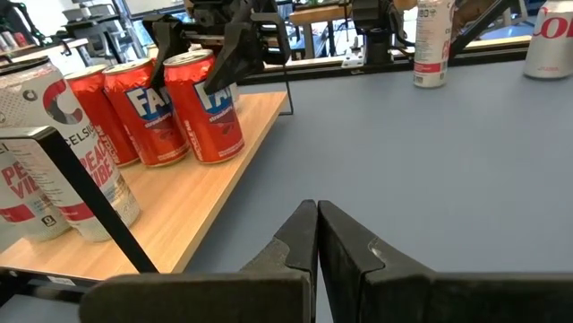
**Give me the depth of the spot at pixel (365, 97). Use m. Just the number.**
0.574

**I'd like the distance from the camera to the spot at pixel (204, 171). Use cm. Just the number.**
34.9

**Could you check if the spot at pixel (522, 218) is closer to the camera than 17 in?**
yes

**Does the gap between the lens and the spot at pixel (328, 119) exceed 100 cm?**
no

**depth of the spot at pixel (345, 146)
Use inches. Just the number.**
17.0

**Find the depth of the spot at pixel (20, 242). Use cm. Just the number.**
28.8

